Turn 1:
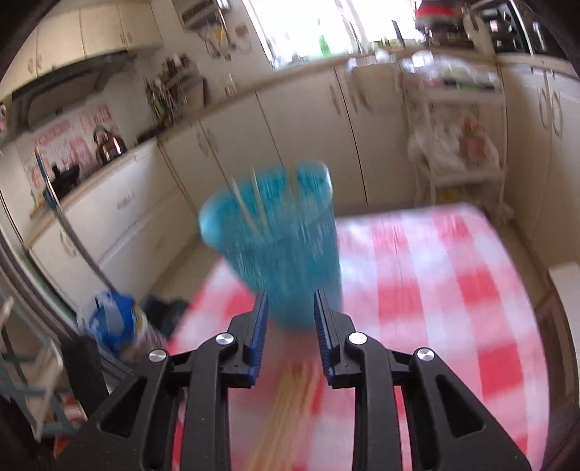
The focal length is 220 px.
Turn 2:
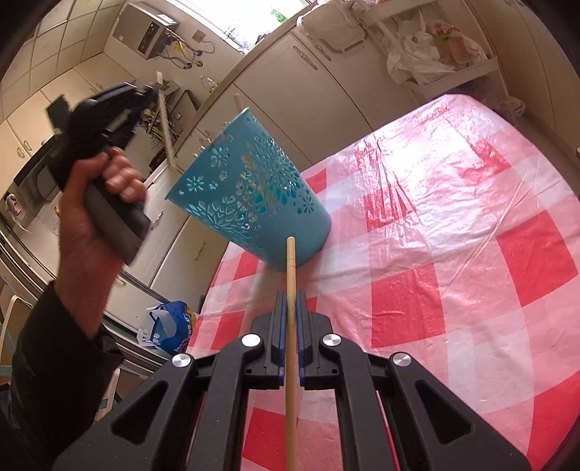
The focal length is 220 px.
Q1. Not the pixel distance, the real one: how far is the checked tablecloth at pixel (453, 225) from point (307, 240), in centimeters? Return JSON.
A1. {"estimate_cm": 14.7}

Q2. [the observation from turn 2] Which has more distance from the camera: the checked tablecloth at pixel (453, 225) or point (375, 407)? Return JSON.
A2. {"estimate": "checked tablecloth at pixel (453, 225)"}

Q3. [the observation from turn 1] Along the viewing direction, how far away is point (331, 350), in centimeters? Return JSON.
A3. {"estimate_cm": 7.4}

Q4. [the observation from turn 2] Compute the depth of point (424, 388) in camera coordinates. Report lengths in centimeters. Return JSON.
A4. {"estimate_cm": 5.1}

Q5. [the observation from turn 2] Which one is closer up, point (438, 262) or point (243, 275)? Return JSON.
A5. {"estimate": "point (438, 262)"}

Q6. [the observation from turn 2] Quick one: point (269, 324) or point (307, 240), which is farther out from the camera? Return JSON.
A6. {"estimate": "point (307, 240)"}

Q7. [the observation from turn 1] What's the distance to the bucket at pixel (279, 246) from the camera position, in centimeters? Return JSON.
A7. {"estimate_cm": 16.2}

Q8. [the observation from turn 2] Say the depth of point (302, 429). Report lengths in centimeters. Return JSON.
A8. {"estimate_cm": 12.5}

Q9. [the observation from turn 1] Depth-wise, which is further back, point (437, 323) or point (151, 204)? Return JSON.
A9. {"estimate": "point (151, 204)"}

